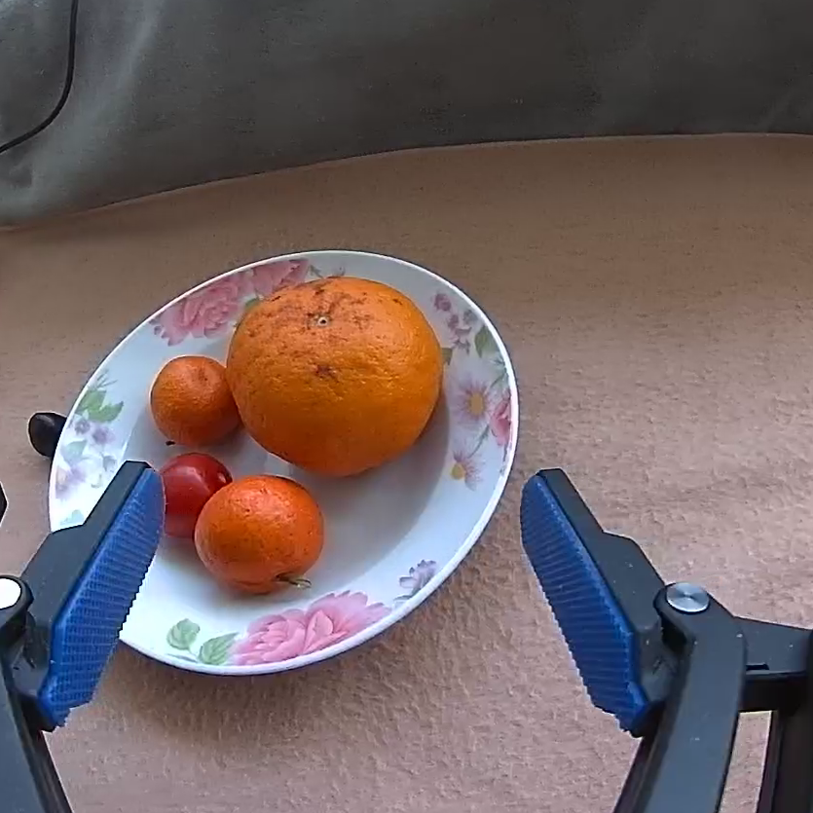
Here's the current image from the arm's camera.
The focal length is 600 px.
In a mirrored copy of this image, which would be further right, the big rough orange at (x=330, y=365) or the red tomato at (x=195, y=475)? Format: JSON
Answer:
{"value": "the red tomato"}
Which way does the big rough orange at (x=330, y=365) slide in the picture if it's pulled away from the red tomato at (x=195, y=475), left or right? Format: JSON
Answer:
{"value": "right"}
